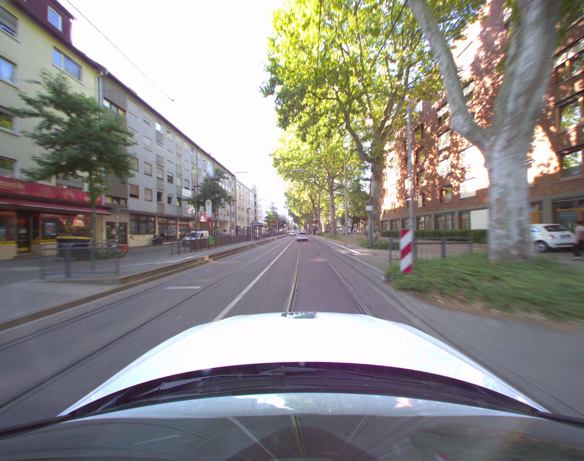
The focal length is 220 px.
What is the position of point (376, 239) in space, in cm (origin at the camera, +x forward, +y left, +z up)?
(1559, -574, -73)

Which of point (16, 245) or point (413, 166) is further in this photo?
point (16, 245)

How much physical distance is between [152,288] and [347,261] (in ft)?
23.1

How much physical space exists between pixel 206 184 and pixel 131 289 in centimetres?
2522

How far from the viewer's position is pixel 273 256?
13.3m

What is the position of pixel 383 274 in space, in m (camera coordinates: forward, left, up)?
(5.62, -2.24, -1.16)

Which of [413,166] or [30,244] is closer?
[413,166]

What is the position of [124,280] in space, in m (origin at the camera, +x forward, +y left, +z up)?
(6.11, 4.80, -1.42)

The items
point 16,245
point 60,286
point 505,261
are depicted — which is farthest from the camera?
point 16,245

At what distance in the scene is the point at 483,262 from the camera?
543 cm

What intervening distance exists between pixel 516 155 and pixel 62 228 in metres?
24.0

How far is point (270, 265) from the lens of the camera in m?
9.62

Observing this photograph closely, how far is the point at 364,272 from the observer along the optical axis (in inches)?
274

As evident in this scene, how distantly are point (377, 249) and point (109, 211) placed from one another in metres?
21.0

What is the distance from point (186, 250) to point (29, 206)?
857 centimetres

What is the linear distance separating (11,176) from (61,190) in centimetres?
210

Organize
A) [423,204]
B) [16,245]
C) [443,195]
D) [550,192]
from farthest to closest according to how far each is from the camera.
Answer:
[423,204]
[443,195]
[550,192]
[16,245]

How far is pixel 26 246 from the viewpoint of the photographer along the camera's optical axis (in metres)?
15.4

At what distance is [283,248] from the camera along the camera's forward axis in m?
19.4

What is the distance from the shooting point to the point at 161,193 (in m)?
26.2

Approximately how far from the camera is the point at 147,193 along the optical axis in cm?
2379

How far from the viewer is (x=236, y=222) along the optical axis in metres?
54.5

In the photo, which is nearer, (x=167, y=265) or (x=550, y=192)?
(x=167, y=265)
